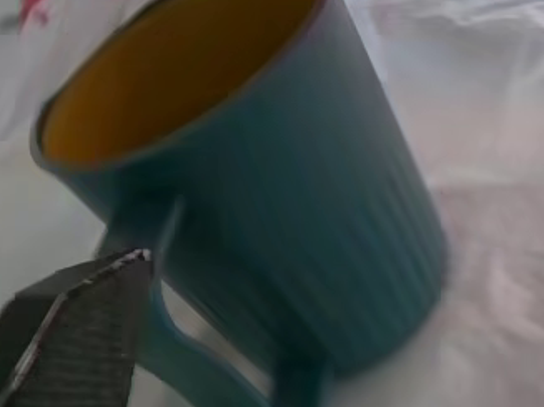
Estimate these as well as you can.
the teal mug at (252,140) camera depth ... 119 mm
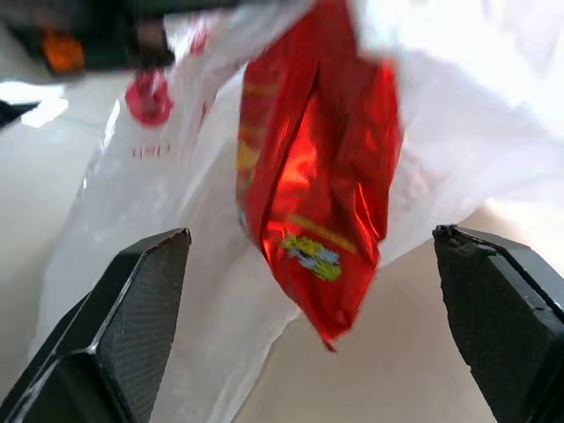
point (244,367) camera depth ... 177 mm
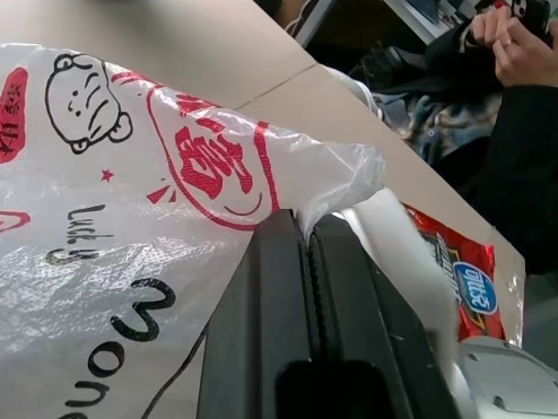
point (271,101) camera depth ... 474 mm
